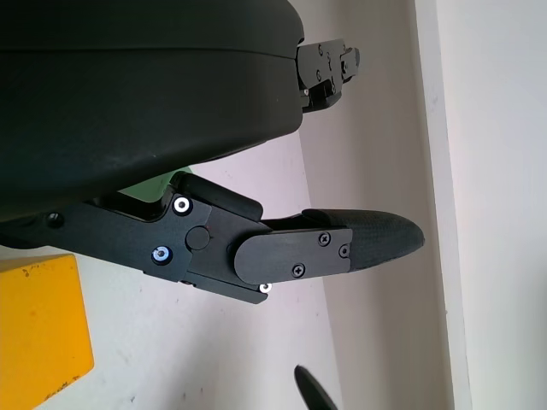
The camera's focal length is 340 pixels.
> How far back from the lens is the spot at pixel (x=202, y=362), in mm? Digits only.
272
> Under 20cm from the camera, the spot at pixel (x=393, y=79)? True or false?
False.
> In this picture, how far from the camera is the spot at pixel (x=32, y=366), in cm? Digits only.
9.3
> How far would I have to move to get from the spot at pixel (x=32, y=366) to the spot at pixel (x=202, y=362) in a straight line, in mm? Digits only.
199
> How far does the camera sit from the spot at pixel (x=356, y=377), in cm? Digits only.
57.8
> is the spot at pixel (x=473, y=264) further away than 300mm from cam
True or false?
True.
